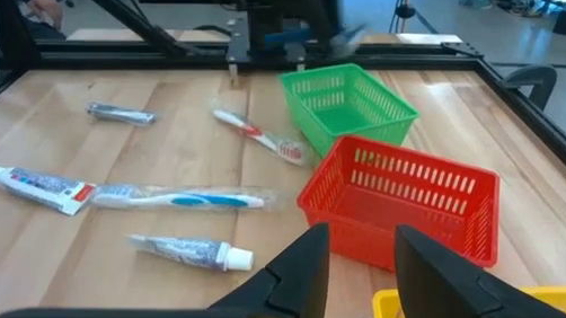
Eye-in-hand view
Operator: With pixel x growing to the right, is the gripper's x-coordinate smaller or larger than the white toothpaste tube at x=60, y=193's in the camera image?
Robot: Larger.
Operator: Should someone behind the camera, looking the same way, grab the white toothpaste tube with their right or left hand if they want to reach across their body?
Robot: Right.
